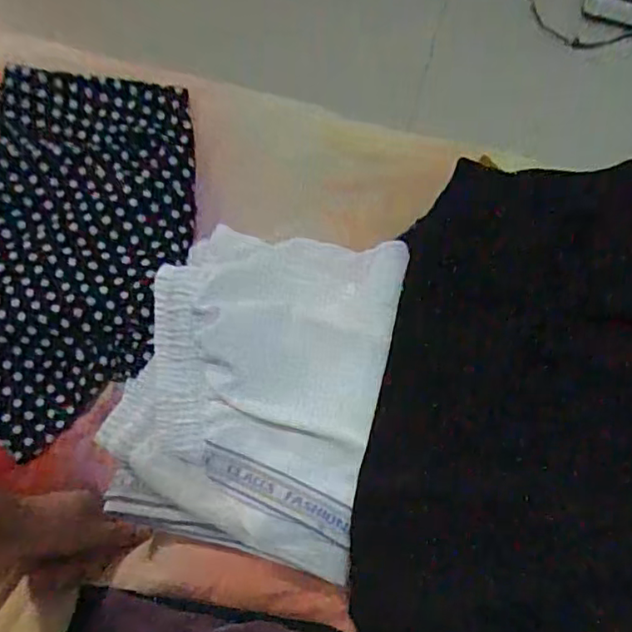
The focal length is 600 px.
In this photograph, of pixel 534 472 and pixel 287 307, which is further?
pixel 287 307

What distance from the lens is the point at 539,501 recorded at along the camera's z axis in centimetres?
40.1

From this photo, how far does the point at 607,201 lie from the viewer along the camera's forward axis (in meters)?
0.42

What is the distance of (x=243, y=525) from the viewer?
0.47 meters

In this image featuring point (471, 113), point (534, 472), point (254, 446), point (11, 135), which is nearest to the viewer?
point (534, 472)

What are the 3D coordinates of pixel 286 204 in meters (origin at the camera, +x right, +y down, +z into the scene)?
(-0.022, -0.095, 0.601)

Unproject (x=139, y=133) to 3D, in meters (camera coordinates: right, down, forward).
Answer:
(-0.152, -0.153, 0.608)

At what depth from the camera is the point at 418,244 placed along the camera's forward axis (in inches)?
19.36

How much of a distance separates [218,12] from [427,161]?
37.7 centimetres

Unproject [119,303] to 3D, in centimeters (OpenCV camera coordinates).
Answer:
(-16.2, -0.2, 54.6)

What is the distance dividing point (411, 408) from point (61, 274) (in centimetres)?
32.3

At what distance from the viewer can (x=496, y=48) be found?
70.9 centimetres

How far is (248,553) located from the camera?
18.44 inches

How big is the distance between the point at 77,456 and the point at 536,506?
39.2 centimetres

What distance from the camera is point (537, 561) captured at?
391mm

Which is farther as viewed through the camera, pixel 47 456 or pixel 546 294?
pixel 47 456

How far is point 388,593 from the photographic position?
42.5 cm

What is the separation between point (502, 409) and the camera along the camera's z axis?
17.10 inches

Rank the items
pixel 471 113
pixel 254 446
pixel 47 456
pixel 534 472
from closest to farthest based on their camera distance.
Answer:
pixel 534 472 < pixel 254 446 < pixel 47 456 < pixel 471 113

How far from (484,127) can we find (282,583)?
0.65 metres

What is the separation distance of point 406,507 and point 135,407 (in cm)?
24.4

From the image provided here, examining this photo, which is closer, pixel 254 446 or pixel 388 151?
pixel 254 446

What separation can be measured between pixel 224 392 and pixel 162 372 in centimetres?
5.9
